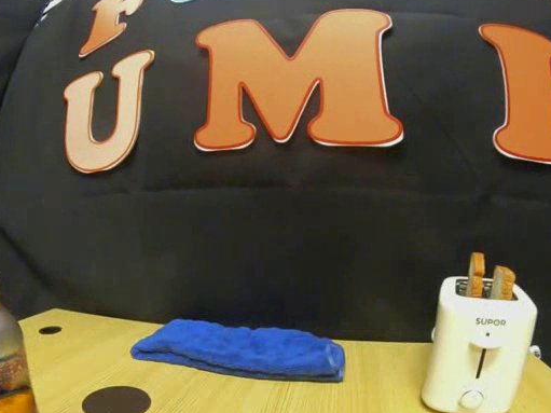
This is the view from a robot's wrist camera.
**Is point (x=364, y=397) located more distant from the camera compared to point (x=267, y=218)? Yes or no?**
no

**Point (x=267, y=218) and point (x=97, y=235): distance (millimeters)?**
402 millimeters

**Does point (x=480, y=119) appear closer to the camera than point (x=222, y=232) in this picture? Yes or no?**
yes

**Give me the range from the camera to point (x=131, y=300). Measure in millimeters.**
684 millimeters

